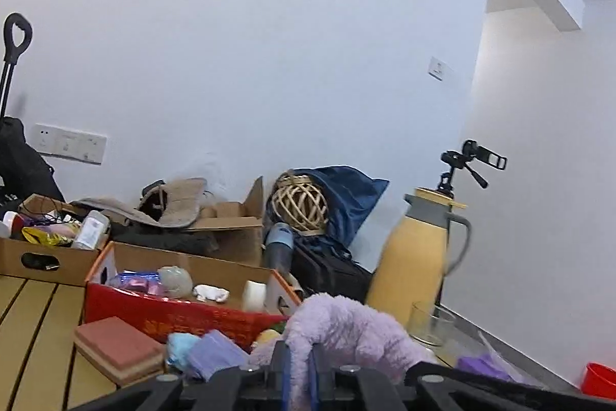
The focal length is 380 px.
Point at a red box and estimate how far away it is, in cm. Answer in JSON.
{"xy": [159, 316], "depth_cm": 48.1}
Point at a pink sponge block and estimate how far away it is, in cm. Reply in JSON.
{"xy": [111, 344], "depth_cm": 39.6}
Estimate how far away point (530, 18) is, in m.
2.119
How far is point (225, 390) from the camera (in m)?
0.089
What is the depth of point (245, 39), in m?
1.101
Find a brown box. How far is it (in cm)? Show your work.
Position in the image: (239, 233)
Opposite edges: (197, 219), (261, 221)
Size in pixels = √((261 − 197)² + (221 − 219)²) = 64 px
Real size ≈ 14.9 cm
Distance = focal length × real size ÷ size in pixels = 380 × 14.9 ÷ 64 = 88.5 cm
